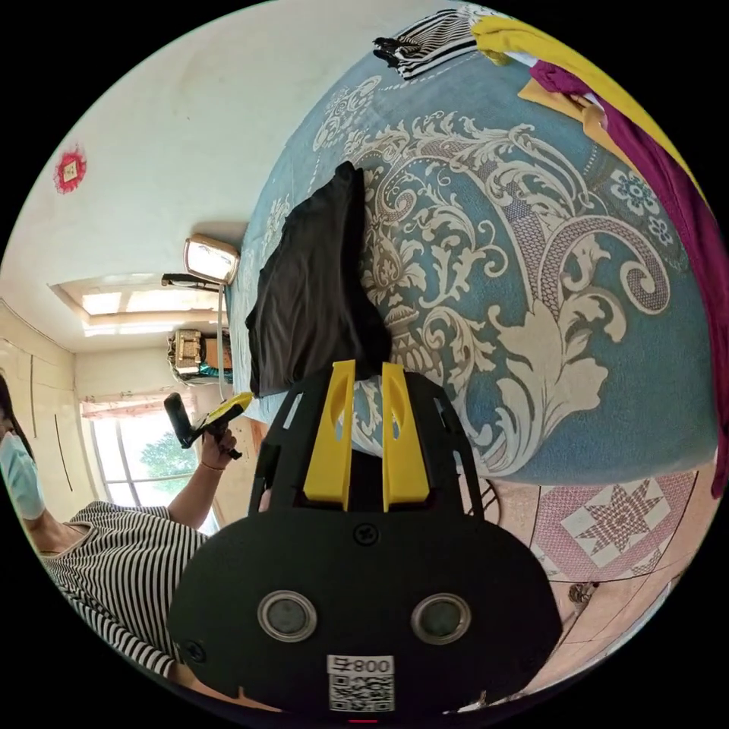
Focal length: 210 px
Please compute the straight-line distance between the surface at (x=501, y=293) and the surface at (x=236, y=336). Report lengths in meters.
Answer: 1.229 m.
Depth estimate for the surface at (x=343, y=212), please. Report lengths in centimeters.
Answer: 21.3 cm.
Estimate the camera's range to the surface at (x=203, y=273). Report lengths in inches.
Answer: 41.5 in.
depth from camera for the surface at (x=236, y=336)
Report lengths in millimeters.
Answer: 1032 mm.
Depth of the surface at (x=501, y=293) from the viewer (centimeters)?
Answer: 11.1 cm.
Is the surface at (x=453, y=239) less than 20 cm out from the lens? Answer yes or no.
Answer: Yes.
